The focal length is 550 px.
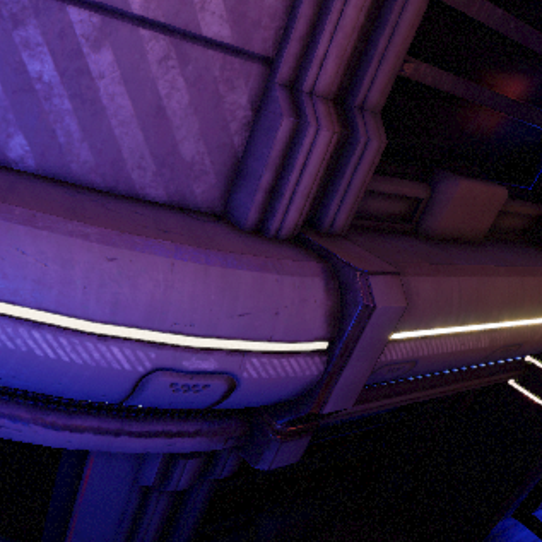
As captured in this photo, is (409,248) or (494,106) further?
(494,106)

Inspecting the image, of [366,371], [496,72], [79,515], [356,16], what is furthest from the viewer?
[496,72]

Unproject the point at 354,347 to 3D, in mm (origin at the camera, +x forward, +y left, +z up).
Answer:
(3685, -513, -520)

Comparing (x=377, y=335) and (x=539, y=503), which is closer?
(x=377, y=335)

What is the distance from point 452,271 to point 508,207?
2.17 m

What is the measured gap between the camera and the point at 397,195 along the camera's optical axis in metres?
5.24

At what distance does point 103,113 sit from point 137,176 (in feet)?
1.44

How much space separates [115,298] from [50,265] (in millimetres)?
379

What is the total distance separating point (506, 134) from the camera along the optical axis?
20.8ft

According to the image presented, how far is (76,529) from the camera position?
16.3ft

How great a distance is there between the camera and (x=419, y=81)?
16.1 ft

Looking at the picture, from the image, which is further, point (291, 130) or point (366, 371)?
point (366, 371)

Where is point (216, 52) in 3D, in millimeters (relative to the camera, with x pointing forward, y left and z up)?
(3430, 362, 1291)

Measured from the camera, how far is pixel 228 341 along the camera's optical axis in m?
3.25

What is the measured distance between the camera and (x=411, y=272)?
14.4ft

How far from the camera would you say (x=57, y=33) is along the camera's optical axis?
122 inches

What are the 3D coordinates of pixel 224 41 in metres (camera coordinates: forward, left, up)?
(3.43, 0.31, 1.34)

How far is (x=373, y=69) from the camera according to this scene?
3.95 meters

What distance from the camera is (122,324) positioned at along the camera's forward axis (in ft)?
9.44

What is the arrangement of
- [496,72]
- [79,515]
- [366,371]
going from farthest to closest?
1. [496,72]
2. [79,515]
3. [366,371]

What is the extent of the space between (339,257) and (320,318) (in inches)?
17.3

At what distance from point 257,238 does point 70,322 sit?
55.2 inches

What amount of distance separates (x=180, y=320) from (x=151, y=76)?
1485mm
